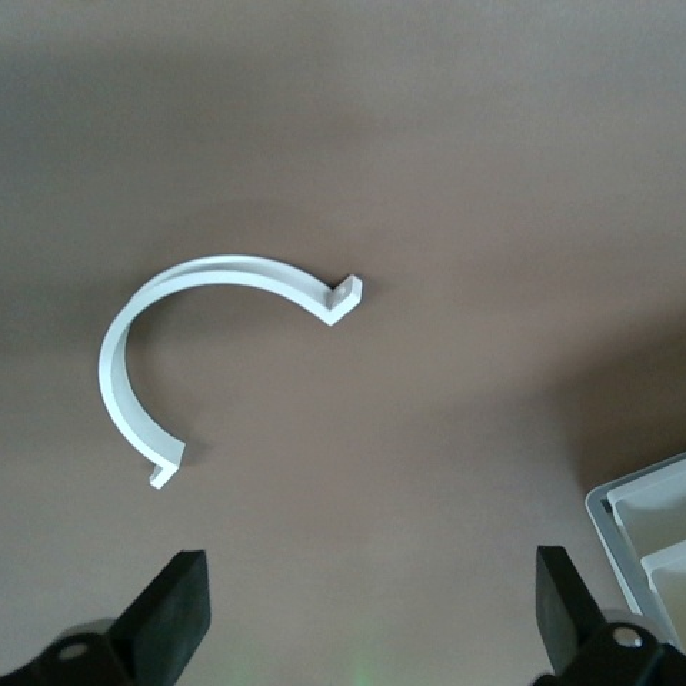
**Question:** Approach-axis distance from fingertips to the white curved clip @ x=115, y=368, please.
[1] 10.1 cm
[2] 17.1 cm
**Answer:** 2

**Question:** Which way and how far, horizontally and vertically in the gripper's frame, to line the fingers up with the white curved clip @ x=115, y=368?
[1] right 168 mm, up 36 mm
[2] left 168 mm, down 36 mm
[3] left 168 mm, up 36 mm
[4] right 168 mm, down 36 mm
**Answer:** 3

